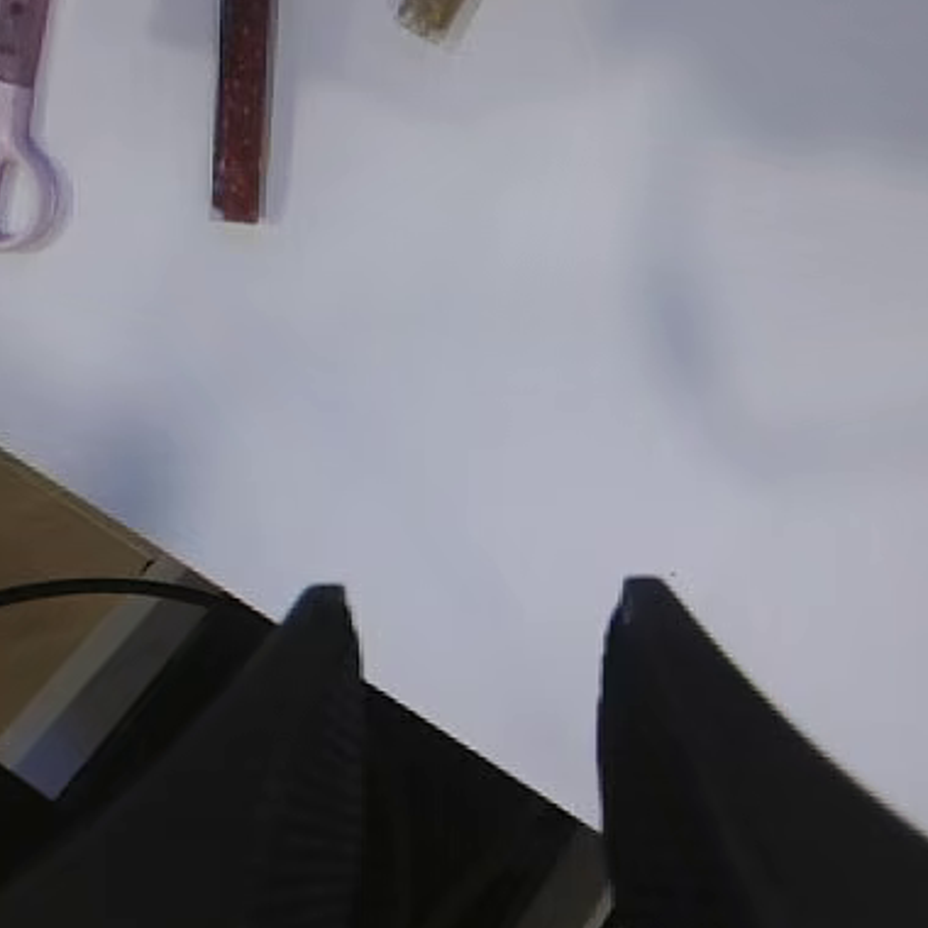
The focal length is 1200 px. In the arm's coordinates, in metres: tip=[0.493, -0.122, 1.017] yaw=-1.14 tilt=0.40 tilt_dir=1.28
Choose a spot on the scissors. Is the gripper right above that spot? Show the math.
Scissors: pixel (3, 69)
Where the gripper would land: (699, 326)
Gap right in the picture ≈ -0.223 m
Gap up in the picture ≈ 0.074 m
Picture right, in the arm's axes = (cos(yaw), sin(yaw)) = (cos(-1.14), sin(-1.14)) = (0.418, -0.909)
Picture up, in the arm's axes = (-sin(yaw), cos(yaw)) = (0.909, 0.418)
Move = gap right × picture right + gap up × picture up = -0.223 × (0.418, -0.909) + 0.074 × (0.909, 0.418) = (-0.026, 0.234) m
New position = tip + move = (0.493, -0.122) + (-0.026, 0.234) = (0.467, 0.112) m
Length of the move = √((-0.026)² + 0.234²) = 0.235 m
Lined up (within 0.02 m)? 0.235 ≥ 0.02, so no
